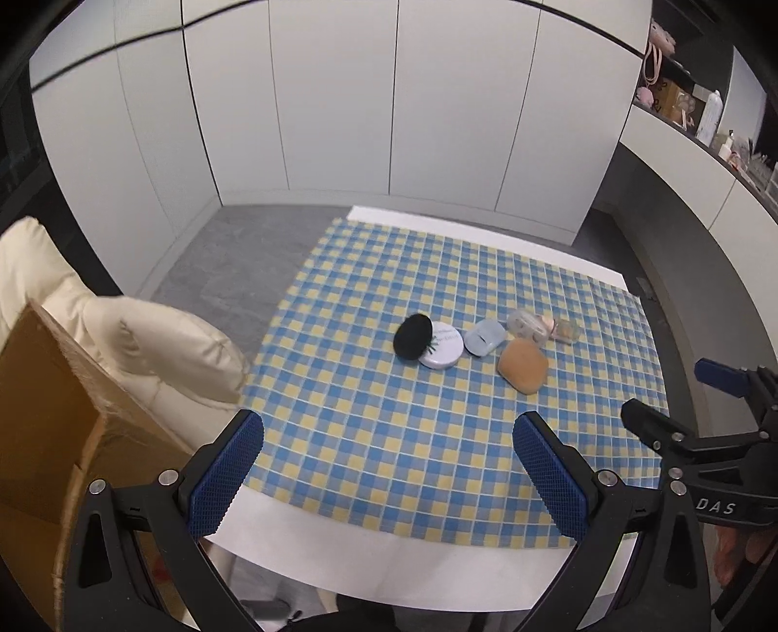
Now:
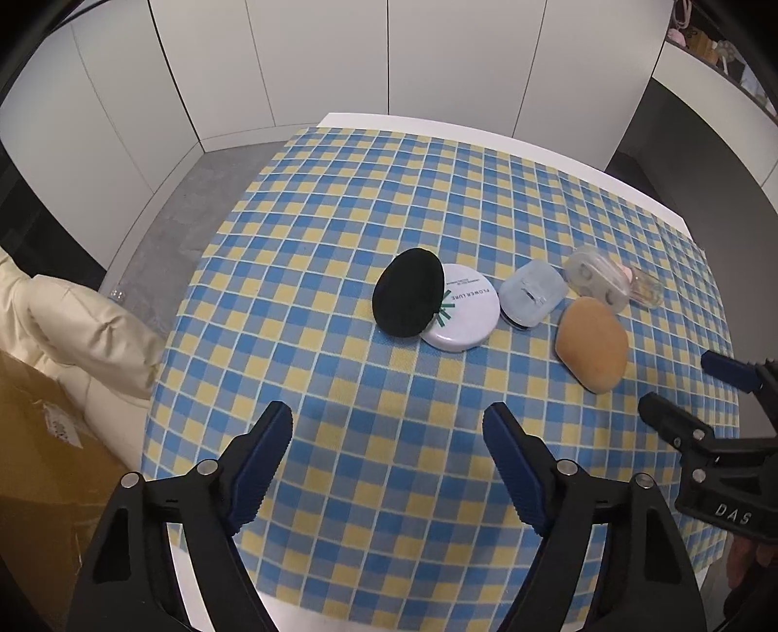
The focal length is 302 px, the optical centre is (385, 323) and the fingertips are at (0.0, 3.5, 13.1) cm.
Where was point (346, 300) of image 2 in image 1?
[378, 341]
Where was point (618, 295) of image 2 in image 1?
[541, 336]
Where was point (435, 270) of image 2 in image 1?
[428, 325]
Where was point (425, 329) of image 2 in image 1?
[422, 356]
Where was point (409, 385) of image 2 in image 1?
[414, 386]
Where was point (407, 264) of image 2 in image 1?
[412, 322]
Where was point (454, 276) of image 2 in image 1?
[438, 328]
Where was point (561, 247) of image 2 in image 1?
[507, 309]
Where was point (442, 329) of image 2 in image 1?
[431, 356]
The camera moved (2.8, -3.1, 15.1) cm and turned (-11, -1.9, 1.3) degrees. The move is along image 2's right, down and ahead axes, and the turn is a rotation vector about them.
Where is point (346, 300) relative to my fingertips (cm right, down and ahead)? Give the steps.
Match in image 1: (378, 341)
Lens distortion: small
Corrected for the turn = (378, 341) rotated by (11, 1.9, -1.3) degrees = (388, 283)
Parallax in x = 388 - 346 = 42 px
Pixels from centre = 388 - 385 = 3 px
Depth = (focal length · move right - pixels from centre · move ahead) / parallax = (302 · 2.8 - 3 · 15.1) / 42 = (845.6 - 45.3) / 42 = 800.3 / 42 = 19.1 cm
Right of the camera = (x - centre x) · depth / focal length = (346 - 385) · 19.1 / 302 = -2.5 cm
Down from the camera = (y - centre y) · depth / focal length = (300 - 323) · 19.1 / 302 = -1.5 cm
From the fingertips = (right, down, depth) - fingertips = (-2.5, -1.5, 19.1) - (0.0, 3.5, 13.1) = (-2.5, -5.0, 6.0) cm
Between the fingers? no
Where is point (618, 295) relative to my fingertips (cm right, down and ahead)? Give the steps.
Match in image 1: (541, 336)
Lens distortion: too large to triangulate
Estimated depth ≈ 17.2 cm
Right of the camera ≈ 17.2 cm
Down from the camera ≈ -2.0 cm
From the fingertips = (right, down, depth) - fingertips = (17.2, -2.0, 17.2) - (0.0, 3.5, 13.1) = (17.2, -5.5, 4.1) cm
Between the fingers? no
